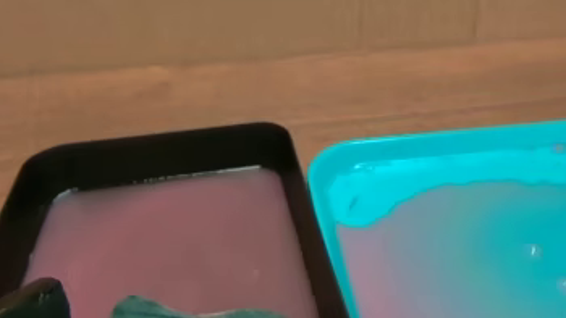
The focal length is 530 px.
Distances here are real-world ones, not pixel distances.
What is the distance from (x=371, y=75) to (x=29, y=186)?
0.350 meters

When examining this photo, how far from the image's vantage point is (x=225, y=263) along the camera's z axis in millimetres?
337

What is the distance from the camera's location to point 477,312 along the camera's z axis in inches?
11.69

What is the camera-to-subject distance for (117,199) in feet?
1.293

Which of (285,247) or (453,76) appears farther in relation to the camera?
(453,76)

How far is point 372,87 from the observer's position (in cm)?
54.2

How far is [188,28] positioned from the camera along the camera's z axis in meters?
0.595

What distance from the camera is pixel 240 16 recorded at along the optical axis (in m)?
0.593

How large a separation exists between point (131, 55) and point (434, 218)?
401 millimetres

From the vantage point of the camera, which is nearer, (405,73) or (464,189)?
(464,189)

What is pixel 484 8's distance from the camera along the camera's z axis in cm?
61.5

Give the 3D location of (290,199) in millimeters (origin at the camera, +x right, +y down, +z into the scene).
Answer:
(6, 28, 378)

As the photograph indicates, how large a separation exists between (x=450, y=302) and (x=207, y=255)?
0.151m

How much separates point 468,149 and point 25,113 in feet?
1.367

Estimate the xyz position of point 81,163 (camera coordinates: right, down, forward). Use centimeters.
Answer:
(-14.6, 0.3, 39.7)

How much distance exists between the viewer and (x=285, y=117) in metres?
0.498

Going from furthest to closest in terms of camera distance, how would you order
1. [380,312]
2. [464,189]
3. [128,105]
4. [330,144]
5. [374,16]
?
[374,16], [128,105], [330,144], [464,189], [380,312]

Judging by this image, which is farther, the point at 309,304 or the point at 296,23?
the point at 296,23

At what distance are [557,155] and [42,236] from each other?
0.393m

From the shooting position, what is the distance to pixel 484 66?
0.573 m

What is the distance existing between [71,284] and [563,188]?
345 mm

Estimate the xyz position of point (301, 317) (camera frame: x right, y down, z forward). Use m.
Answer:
(0.011, 0.088, 0.299)

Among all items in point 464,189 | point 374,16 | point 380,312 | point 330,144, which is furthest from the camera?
point 374,16
